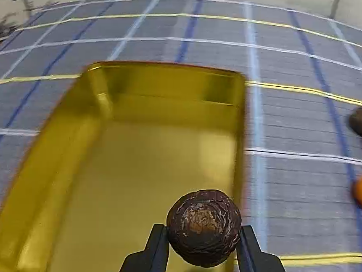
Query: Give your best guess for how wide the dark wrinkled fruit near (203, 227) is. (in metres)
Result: 0.034 m
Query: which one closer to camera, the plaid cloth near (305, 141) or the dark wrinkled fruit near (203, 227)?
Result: The dark wrinkled fruit
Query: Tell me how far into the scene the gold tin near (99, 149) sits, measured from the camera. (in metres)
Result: 0.243 m
